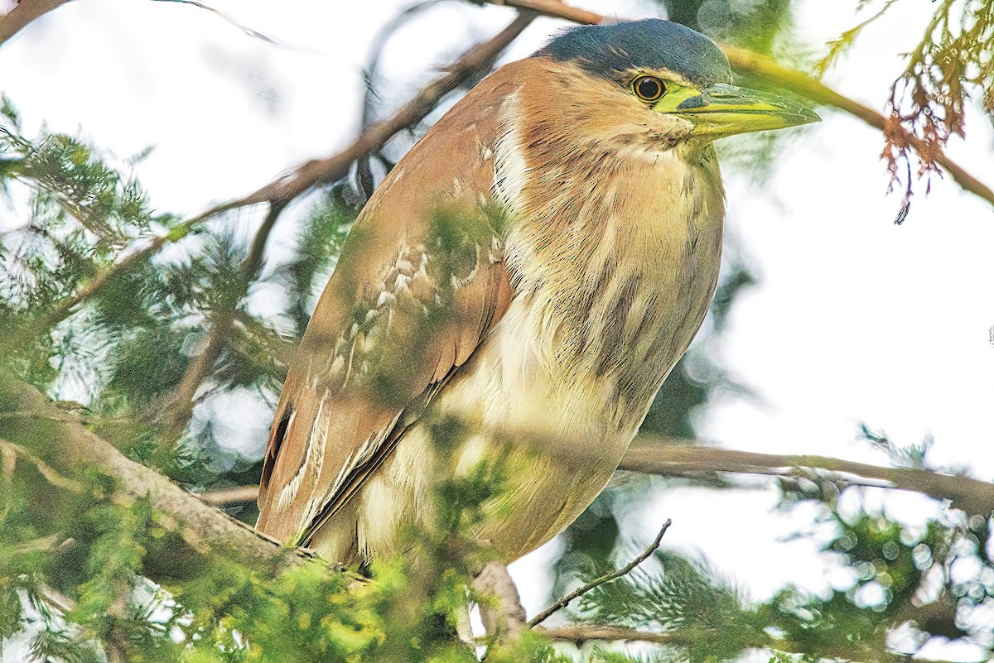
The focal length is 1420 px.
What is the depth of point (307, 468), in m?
0.763
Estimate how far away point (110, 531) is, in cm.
50.9
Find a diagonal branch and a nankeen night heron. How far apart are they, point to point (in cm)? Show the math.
Diagonal branch: at (317, 167), depth ~ 71.2 cm
Nankeen night heron: at (513, 293), depth ~ 72.3 cm
Difference in the image plane ~ 11.7 cm
Depth difference = 72.3 - 71.2 = 1.1 cm
Distance = sqrt(difference in the image plane**2 + depth difference**2) = sqrt(11.7**2 + 1.1**2) = 11.8 cm
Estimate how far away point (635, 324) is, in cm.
73.7
